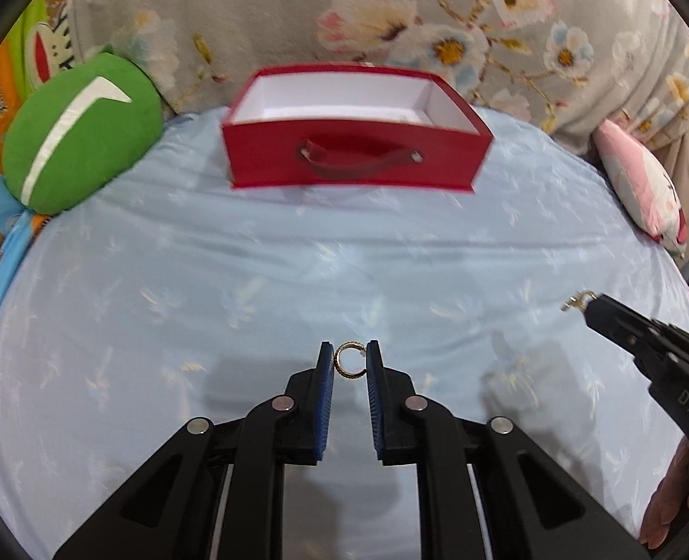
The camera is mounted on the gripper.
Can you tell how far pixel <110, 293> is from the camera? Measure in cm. approximately 21.3cm
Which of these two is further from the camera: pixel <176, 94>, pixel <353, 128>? pixel <176, 94>
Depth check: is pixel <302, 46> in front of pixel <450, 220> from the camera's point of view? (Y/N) N
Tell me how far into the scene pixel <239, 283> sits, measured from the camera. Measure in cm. approximately 23.2cm
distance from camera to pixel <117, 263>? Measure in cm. approximately 23.7cm
